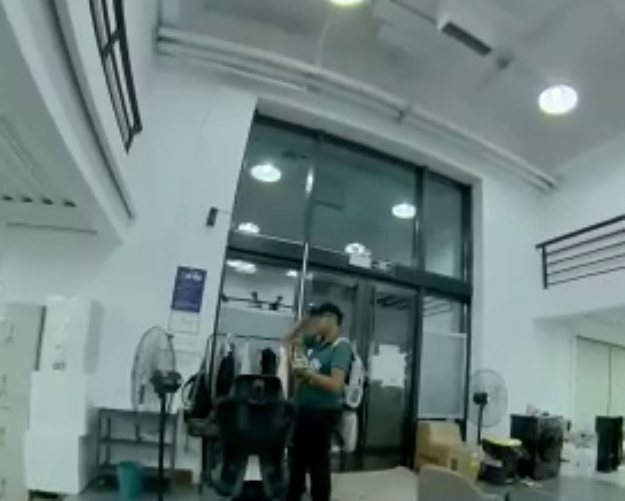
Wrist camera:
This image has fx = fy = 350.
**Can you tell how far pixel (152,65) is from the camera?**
It's 163.6 inches away.

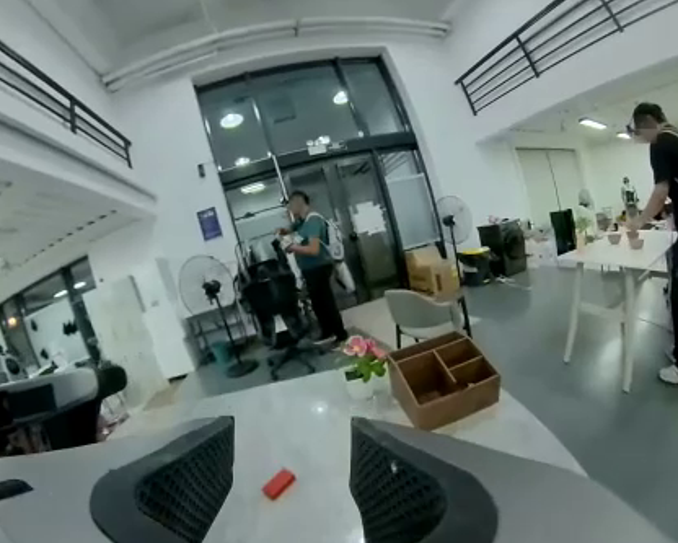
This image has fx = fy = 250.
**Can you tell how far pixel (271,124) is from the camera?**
It's 150.7 inches away.

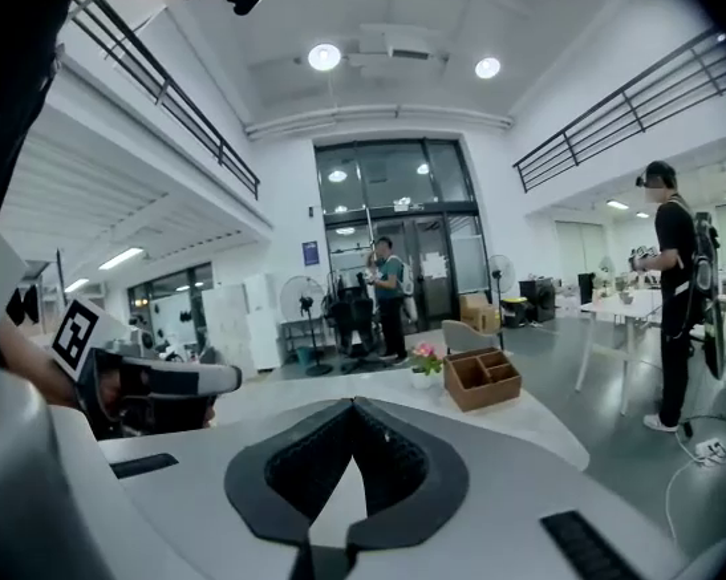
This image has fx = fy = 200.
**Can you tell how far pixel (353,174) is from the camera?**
It's 164.5 inches away.

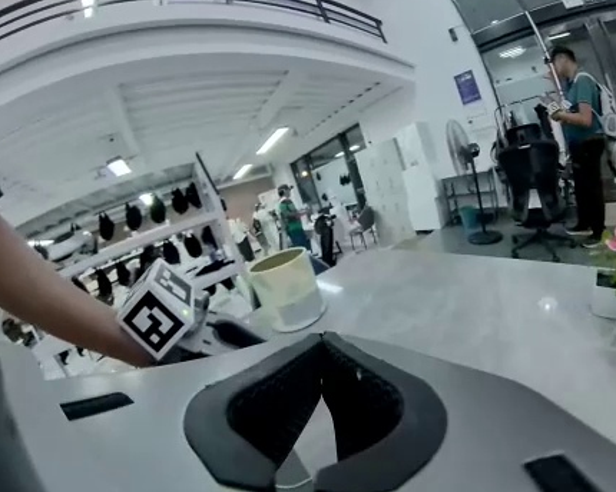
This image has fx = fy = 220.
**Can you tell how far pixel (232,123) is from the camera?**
It's 125.8 inches away.

